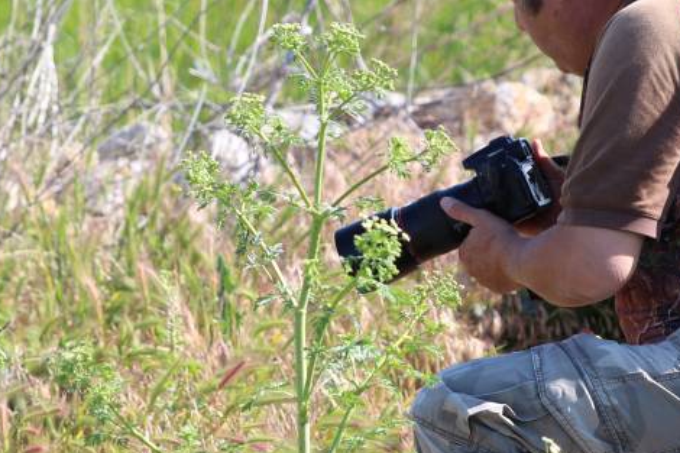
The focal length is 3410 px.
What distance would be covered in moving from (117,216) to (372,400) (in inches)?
50.7

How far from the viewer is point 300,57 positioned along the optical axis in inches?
181

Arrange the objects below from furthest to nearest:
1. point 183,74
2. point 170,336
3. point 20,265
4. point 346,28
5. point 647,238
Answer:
point 183,74, point 20,265, point 170,336, point 647,238, point 346,28

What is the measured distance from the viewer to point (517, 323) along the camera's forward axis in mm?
8706

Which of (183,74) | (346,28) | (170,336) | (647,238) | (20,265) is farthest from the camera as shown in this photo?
(183,74)

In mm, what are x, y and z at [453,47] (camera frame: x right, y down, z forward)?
(390, -615, 11715)

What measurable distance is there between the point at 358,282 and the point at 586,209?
1.22 m

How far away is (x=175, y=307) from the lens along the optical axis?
7138 millimetres

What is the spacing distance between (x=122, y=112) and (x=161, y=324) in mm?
1837

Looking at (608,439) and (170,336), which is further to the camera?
(170,336)

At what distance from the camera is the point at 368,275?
432cm

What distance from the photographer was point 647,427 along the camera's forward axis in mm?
5565

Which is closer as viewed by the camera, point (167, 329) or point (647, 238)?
point (647, 238)

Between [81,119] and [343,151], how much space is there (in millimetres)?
803

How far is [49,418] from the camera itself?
6.85 metres

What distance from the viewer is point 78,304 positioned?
7.93m

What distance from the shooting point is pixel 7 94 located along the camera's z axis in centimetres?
910

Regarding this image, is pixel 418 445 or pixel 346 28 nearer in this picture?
pixel 346 28

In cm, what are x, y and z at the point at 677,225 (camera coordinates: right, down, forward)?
(57, 0, 579)

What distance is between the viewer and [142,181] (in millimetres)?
8786

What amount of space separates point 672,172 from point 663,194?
0.04 metres

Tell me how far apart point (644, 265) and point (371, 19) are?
17.2ft

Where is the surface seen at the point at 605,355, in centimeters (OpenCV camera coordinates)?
(44, 21, 563)
